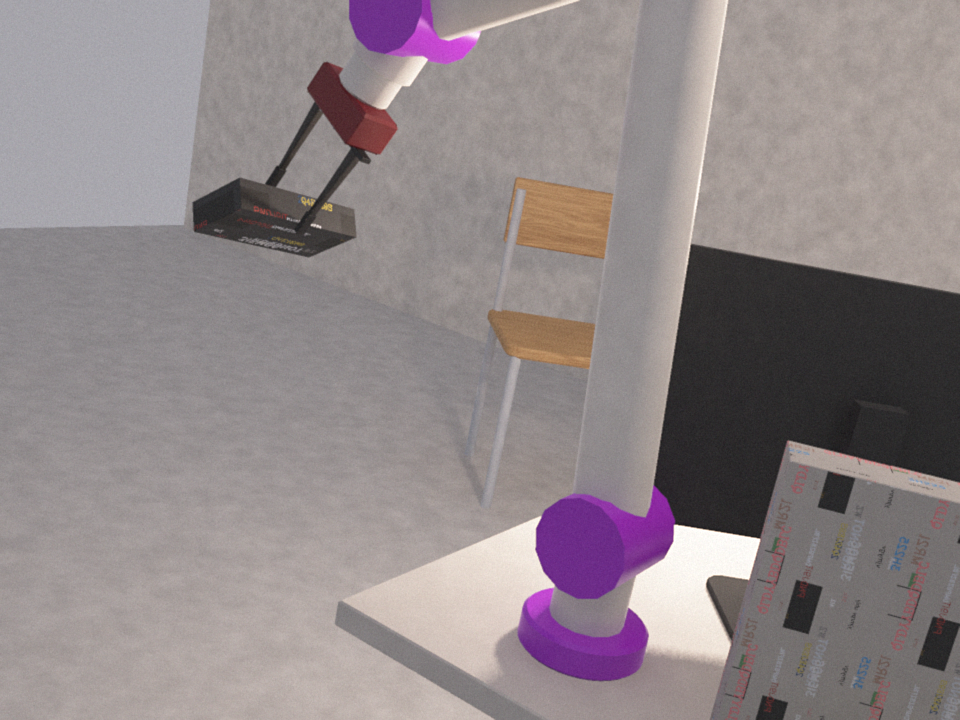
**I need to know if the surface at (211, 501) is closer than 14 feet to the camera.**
Yep

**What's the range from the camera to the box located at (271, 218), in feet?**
About 4.2 feet

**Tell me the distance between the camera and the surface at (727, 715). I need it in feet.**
About 3.2 feet

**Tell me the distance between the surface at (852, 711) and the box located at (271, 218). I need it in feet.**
About 2.6 feet

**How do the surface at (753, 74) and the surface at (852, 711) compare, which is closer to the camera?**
The surface at (852, 711)

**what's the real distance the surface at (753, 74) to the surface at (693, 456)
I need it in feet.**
About 9.7 feet

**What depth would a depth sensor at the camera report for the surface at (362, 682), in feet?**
About 7.0 feet

